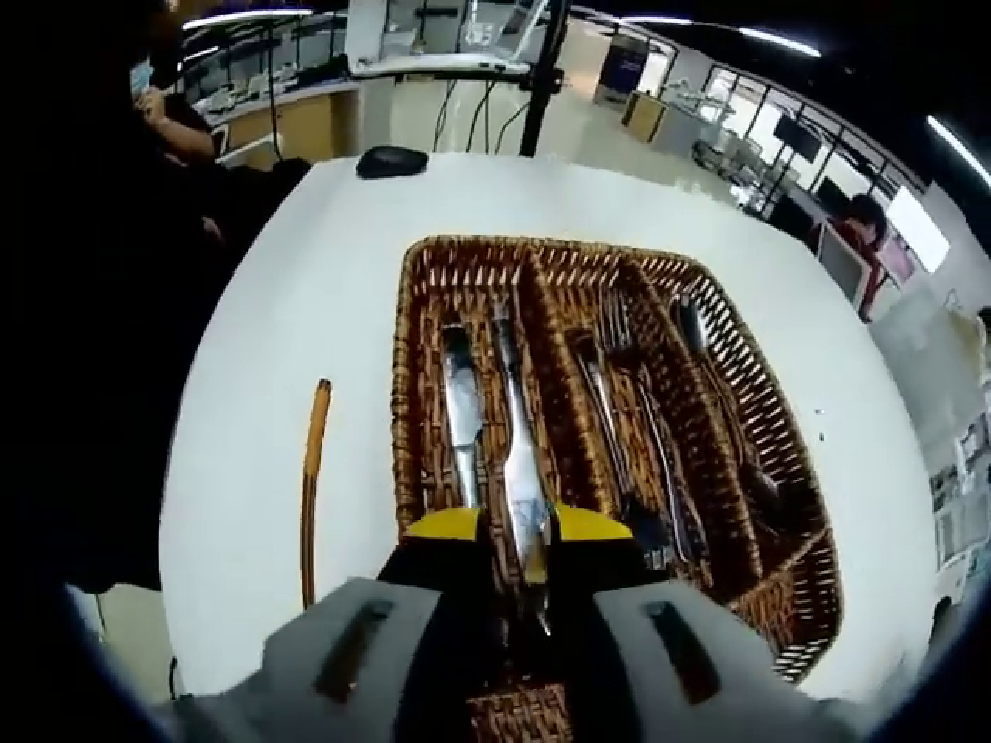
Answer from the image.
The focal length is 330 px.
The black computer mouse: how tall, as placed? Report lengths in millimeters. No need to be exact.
~32 mm
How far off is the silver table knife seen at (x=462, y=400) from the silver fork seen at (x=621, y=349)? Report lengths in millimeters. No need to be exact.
~124 mm
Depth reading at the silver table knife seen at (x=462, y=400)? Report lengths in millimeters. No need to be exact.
~196 mm
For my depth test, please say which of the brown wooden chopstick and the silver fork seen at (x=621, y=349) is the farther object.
The silver fork
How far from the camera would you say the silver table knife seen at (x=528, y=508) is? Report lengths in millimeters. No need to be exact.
~161 mm
